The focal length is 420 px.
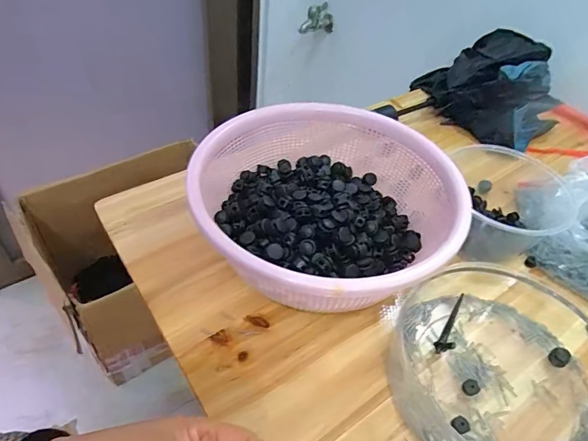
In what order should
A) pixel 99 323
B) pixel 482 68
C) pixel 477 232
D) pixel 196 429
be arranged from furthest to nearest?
pixel 99 323
pixel 482 68
pixel 477 232
pixel 196 429

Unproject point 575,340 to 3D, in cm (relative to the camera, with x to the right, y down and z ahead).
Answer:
(29.4, 12.6, 44.4)

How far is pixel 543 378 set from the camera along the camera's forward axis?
0.405m

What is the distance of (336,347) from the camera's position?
0.411 m

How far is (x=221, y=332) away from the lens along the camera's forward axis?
412 millimetres

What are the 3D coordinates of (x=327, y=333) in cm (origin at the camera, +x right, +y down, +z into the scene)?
(3.4, 11.3, 42.1)

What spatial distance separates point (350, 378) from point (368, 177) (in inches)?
10.37

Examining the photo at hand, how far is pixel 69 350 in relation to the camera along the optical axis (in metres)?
1.190

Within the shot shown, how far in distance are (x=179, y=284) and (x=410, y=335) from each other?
9.65 inches

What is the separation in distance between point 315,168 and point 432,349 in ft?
0.829

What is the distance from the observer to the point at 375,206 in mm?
502

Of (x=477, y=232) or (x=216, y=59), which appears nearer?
(x=477, y=232)

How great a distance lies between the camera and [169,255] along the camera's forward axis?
0.476 m

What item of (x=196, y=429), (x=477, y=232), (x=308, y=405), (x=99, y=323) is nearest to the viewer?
(x=196, y=429)

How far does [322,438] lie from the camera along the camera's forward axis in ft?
1.151

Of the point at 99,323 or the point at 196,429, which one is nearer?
the point at 196,429

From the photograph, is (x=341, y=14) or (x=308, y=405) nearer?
(x=308, y=405)

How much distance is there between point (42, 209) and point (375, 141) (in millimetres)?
880

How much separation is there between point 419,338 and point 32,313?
119.7 cm

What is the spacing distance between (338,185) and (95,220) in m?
0.878

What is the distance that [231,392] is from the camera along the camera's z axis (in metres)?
0.371

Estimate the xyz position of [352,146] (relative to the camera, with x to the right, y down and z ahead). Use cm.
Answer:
(9.0, -11.3, 65.0)

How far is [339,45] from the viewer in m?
1.415
